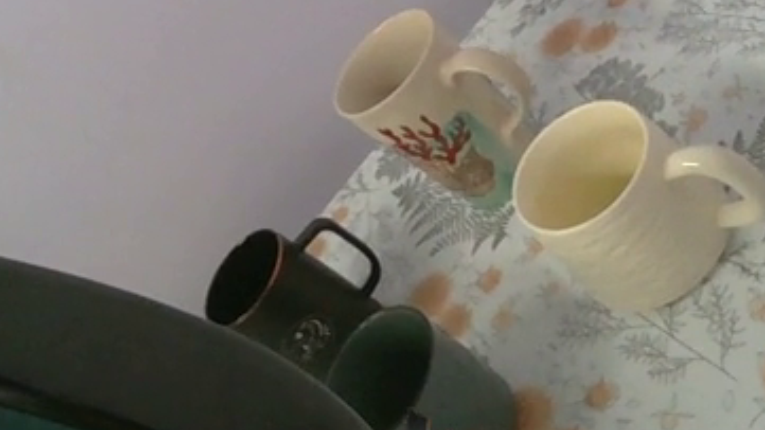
To move the handle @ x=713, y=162 farther from the frame's centre, would a right or left pan of the camera help?
Answer: left
If the camera had to face the mug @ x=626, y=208 squarely, which way would it rotate, right or left?
Answer: right
Of the two upright gridlines in a rule-of-thirds overlay, which one, right or left, is more distant from the mug?
Answer: left
